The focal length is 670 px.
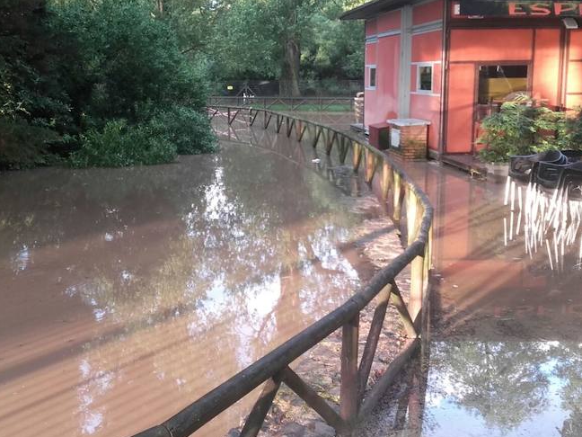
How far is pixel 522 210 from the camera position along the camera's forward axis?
9772 mm

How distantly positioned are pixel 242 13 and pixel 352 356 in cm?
3075

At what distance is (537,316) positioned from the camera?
18.5 feet

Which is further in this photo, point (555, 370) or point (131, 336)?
point (131, 336)

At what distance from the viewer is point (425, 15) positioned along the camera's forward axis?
49.9 ft

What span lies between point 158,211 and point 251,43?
23411 millimetres

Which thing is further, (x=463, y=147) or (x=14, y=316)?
(x=463, y=147)

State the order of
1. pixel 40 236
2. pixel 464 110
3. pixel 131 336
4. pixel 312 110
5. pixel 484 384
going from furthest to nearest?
pixel 312 110 > pixel 464 110 > pixel 40 236 > pixel 131 336 > pixel 484 384

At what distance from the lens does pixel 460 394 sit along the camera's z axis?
4.26 m

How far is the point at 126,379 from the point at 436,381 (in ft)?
7.19

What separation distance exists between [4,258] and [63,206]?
3438mm

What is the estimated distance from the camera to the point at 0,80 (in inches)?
543

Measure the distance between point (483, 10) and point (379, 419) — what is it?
11.1 meters

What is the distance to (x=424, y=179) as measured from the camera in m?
12.8

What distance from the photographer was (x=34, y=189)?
42.7ft

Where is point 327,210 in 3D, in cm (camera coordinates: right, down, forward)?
(58, -13, 1076)

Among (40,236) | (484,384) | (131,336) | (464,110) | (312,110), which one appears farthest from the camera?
(312,110)

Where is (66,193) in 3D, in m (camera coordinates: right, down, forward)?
(-4.29, -0.47, 12.58)

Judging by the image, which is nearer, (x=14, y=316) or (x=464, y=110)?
(x=14, y=316)

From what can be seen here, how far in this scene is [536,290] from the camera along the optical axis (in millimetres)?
6268

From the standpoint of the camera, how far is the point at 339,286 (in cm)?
699

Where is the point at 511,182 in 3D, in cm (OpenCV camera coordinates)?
(358, -58, 1098)

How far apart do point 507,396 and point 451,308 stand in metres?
1.61
